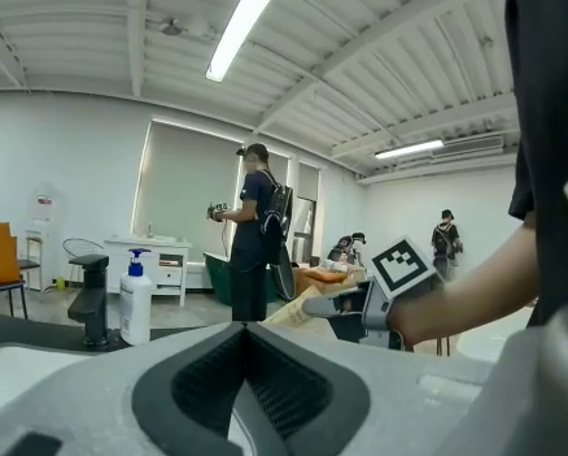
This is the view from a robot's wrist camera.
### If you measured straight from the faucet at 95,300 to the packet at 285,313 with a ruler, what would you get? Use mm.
325 millimeters

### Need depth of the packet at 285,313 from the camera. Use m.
0.323 meters

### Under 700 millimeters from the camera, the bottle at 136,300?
yes

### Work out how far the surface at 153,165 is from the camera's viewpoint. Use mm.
2357 millimeters

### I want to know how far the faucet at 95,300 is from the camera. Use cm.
21.6 centimeters

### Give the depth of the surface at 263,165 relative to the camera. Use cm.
153.1 centimeters

